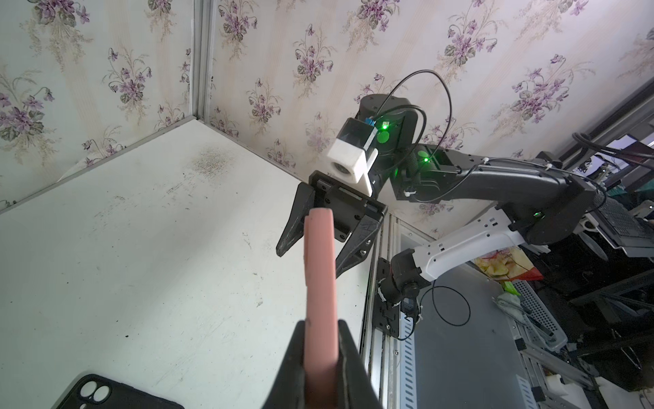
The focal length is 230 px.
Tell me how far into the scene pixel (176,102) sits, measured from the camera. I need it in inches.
28.5 in.

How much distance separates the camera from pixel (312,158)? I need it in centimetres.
83.4 cm.

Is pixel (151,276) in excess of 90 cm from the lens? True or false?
False.

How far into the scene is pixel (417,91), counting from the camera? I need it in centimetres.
63.3 cm.

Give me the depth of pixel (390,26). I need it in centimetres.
57.1 cm.

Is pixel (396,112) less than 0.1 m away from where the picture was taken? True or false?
False.

